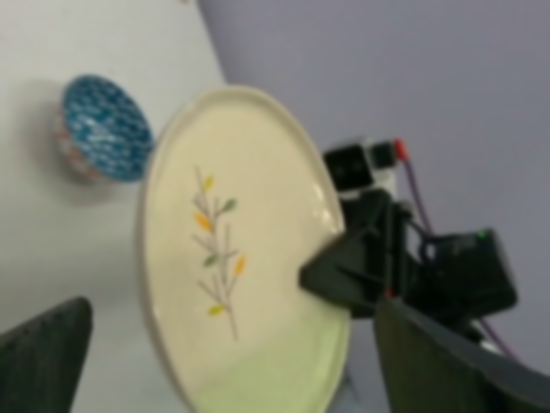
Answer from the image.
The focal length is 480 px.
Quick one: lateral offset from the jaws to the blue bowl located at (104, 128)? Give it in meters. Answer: left: 0.156 meters
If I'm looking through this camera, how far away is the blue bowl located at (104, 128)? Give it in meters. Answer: approx. 0.535 meters
